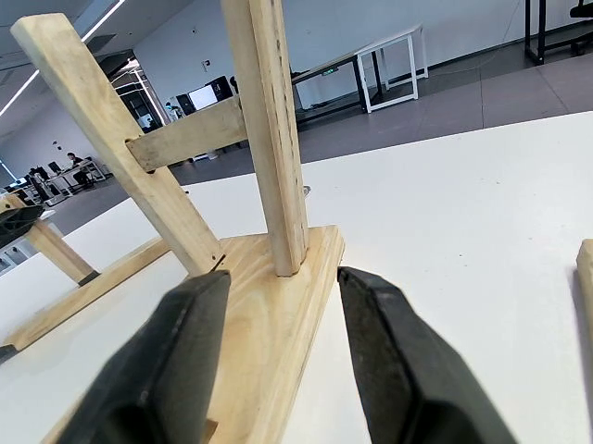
please estimate depth for point x=94, y=297
(in centimeters) No need to be exact. 35
how far away is point x=309, y=301 from the camera in this shot
(in centimeters) No need to be exact. 19
please estimate depth for point x=20, y=36
(in centimeters) No need to be exact. 18
Measure the straight-line distance from point x=20, y=36 to point x=193, y=273. (in centimeters) No need to be exact. 20
Estimate how far from the lens point x=89, y=304 is. (in centimeters) No need to be exact. 34
Tell me: point x=414, y=333 or point x=171, y=219, which is nearer the camera? point x=414, y=333
the depth at point x=193, y=273? (in centimeters) No need to be exact. 26
How far is point x=94, y=297 from point x=89, y=304? (in centimeters) No need to be exact. 1
